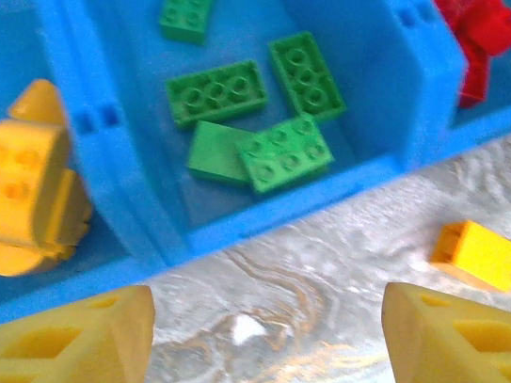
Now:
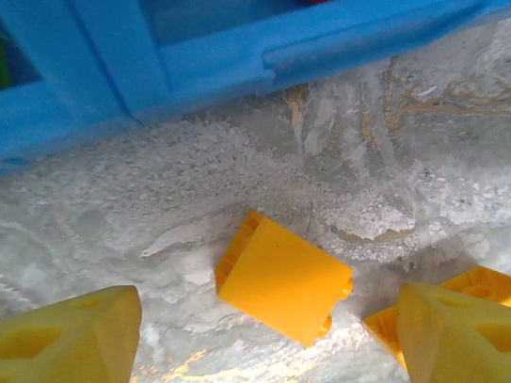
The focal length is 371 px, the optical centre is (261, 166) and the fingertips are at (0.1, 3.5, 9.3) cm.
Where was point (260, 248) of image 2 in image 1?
[474, 242]
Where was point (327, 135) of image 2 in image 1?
[478, 179]
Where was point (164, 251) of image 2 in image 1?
[397, 251]
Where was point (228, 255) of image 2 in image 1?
[438, 251]
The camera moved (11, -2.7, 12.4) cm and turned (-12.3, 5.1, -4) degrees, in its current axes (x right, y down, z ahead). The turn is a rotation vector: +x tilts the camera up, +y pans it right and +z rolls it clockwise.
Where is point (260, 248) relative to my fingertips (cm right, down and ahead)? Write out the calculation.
Same point in image 1: (474, 242)
Lens distortion: small
Without the rotation = (474, 242) rotated by (12.3, -5.1, 4) degrees = (425, 172)
Shift in x = 425 − 260 = 165 px
Pixels from centre = 425 − 261 = 164 px
Depth = (focal length × move right − pixels from centre × move ahead) ÷ shift = (371 × 11 − 164 × 12.4) ÷ 165 = (4081 − 2033.6) ÷ 165 = 2047.4 ÷ 165 = 12.4 cm
Right of the camera = (x − centre x) × depth ÷ focal length = (260 − 261) × 12.4 ÷ 371 = 0.0 cm
Down from the camera = (y − centre y) × depth ÷ focal length = (248 − 166) × 12.4 ÷ 371 = 2.7 cm
Offset = (right, down, depth) − fingertips = (0.0, 2.7, 12.4) − (0.1, 3.5, 9.3) = (-0.1, -0.8, 3.1) cm
Between the fingers? no
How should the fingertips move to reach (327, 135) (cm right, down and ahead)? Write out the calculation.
Same point in image 1: (478, 179)
Lens distortion: small
Without the rotation = (478, 179) rotated by (12.3, -5.1, 4) degrees = (439, 114)
Shift in x = 439 − 327 = 112 px
Pixels from centre = 439 − 261 = 178 px
Depth = (focal length × move right − pixels from centre × move ahead) ÷ shift = (371 × 11 − 178 × 12.4) ÷ 112 = (4081 − 2207.2) ÷ 112 = 1873.8 ÷ 112 = 16.7 cm
Right of the camera = (x − centre x) × depth ÷ focal length = (327 − 261) × 16.7 ÷ 371 = 3.0 cm
Down from the camera = (y − centre y) × depth ÷ focal length = (135 − 166) × 16.7 ÷ 371 = -1.4 cm
Offset = (right, down, depth) − fingertips = (3.0, -1.4, 16.7) − (0.1, 3.5, 9.3) = (2.9, -4.9, 7.4) cm
Between the fingers? no
